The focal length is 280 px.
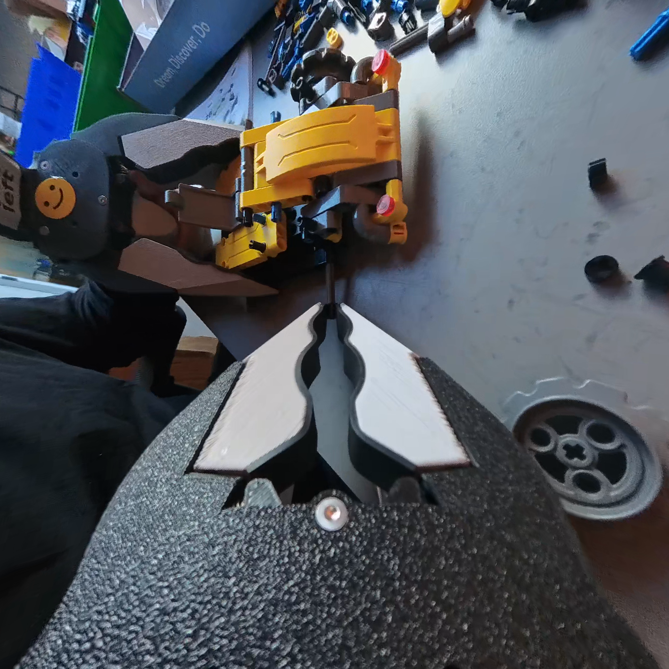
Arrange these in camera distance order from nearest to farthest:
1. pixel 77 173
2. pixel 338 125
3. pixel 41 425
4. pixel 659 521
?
pixel 659 521, pixel 338 125, pixel 77 173, pixel 41 425

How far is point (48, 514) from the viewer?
0.636 ft

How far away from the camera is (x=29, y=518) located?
0.615ft

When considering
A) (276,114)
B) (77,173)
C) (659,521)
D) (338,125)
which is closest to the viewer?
(659,521)

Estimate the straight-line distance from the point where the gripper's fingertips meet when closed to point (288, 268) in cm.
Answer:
4.5

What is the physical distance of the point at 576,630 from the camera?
0.039 m

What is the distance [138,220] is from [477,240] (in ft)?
0.703

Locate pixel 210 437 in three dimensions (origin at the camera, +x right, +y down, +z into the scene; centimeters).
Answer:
(-3.1, 2.6, 7.0)

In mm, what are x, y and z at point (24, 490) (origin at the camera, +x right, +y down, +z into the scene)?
(-216, 109, 196)

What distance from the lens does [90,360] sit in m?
0.367

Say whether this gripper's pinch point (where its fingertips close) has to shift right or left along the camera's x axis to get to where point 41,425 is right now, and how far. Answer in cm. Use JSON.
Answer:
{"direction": "left", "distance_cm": 23.7}

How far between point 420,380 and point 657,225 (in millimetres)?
80

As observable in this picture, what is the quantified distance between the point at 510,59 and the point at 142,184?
0.725ft

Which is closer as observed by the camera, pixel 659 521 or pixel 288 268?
pixel 659 521

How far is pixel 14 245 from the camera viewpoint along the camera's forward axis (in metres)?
4.402

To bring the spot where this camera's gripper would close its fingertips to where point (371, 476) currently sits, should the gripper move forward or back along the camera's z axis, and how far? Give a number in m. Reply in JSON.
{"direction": "back", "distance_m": 0.079}

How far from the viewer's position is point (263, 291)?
0.610 feet

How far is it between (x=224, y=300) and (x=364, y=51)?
202 mm

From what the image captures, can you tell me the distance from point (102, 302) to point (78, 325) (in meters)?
0.059

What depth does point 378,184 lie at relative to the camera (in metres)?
0.125

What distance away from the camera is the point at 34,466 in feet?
0.678

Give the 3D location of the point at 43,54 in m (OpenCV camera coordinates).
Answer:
(-0.619, -0.594, 0.596)

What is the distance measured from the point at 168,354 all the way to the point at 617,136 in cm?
51.2

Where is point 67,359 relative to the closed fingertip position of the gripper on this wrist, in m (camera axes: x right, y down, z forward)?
(-0.329, 0.044, 0.193)

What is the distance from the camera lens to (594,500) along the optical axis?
2.83 inches

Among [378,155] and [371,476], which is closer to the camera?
[371,476]

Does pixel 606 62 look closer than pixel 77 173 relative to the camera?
Yes
